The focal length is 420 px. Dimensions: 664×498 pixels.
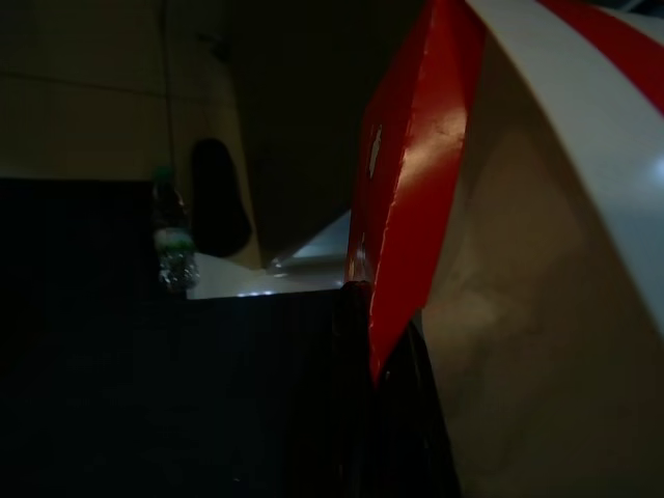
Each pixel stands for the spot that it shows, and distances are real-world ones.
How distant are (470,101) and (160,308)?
0.64 metres

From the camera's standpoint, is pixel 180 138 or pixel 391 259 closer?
pixel 391 259

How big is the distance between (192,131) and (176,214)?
0.17 metres

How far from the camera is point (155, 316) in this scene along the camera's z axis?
0.63 m

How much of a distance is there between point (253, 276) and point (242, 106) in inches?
11.85

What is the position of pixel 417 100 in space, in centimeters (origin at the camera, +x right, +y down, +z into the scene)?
(1.4, -2.5, 7.1)

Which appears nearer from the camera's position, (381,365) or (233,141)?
(381,365)

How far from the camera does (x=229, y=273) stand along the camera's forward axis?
2.291 feet

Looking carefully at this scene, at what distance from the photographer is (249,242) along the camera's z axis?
72.8cm

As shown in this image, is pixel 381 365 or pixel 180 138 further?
pixel 180 138

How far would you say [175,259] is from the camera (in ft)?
2.08

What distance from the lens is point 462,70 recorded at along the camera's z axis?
0.07m

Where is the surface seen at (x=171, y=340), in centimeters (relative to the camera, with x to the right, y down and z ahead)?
(-24.3, 14.0, 63.1)

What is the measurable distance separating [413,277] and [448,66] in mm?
37

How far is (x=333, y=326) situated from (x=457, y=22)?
56mm

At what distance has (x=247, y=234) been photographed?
2.377ft

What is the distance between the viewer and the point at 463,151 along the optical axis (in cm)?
7.4

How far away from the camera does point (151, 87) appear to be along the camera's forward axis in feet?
2.42

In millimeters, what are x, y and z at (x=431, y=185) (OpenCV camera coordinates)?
(17, -11, 76)

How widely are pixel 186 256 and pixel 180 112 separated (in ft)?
0.91

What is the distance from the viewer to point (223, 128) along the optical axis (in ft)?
2.53
